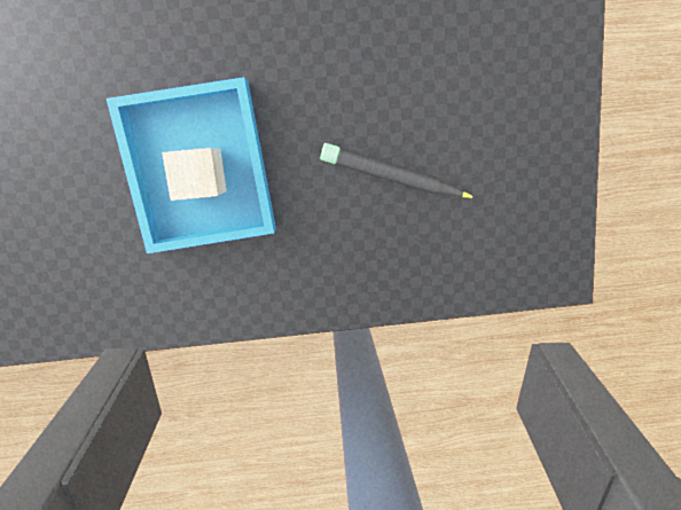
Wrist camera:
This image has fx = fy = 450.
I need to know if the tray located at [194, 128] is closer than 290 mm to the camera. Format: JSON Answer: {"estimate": false}
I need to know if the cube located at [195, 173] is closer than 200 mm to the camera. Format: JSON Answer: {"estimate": false}
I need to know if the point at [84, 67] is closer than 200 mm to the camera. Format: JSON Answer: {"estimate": false}
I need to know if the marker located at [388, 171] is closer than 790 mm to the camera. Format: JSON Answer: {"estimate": true}
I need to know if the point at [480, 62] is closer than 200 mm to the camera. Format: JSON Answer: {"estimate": false}
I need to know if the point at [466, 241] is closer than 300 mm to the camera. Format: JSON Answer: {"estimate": false}
